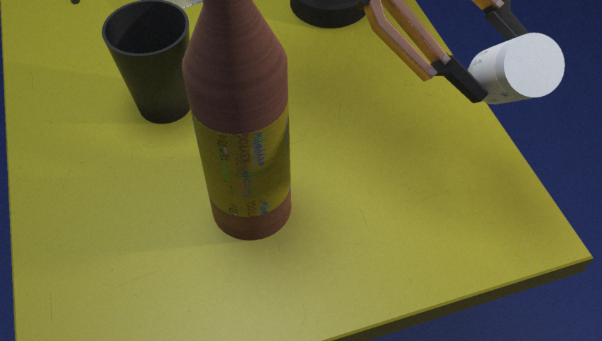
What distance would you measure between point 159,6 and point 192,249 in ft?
0.80

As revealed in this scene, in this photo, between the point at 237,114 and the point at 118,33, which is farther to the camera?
the point at 118,33

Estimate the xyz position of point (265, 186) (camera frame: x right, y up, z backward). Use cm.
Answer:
(-2.9, -1.3, -51.1)

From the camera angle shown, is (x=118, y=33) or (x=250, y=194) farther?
(x=118, y=33)

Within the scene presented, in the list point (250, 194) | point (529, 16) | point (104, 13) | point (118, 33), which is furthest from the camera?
point (529, 16)

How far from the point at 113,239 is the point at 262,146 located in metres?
0.20

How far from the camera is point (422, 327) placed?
3.861 feet

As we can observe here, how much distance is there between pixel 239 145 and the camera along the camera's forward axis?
0.46m

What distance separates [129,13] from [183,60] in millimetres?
208

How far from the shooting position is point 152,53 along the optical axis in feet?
1.86

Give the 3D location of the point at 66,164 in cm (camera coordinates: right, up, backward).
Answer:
(-23.7, 0.6, -62.6)

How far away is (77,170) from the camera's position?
0.62m

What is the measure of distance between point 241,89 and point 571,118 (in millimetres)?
1284

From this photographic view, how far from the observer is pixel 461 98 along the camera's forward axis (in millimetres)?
680

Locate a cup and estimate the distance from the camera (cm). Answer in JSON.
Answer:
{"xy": [153, 69], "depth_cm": 58.4}

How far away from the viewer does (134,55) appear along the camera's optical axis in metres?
0.57

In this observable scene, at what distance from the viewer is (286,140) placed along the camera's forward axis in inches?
19.54

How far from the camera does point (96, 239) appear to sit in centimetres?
57.3
